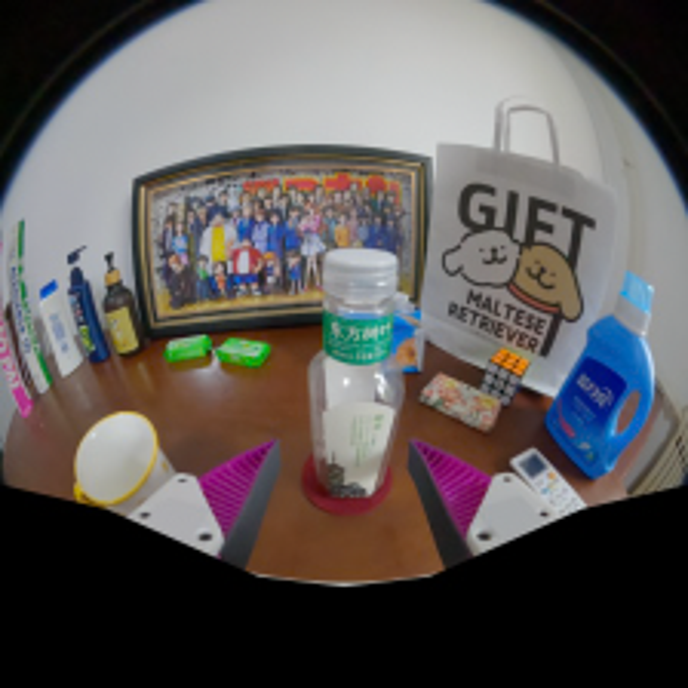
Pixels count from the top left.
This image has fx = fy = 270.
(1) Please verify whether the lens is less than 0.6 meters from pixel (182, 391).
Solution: yes
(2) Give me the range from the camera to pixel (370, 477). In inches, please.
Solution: Estimated at 7.5 inches.
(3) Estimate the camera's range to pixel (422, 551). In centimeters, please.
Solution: 16.8 centimeters.
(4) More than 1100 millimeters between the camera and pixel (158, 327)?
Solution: no
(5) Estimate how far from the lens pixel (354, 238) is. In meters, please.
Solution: Approximately 0.471 meters.
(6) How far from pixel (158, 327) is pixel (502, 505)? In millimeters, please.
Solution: I get 569 millimeters.
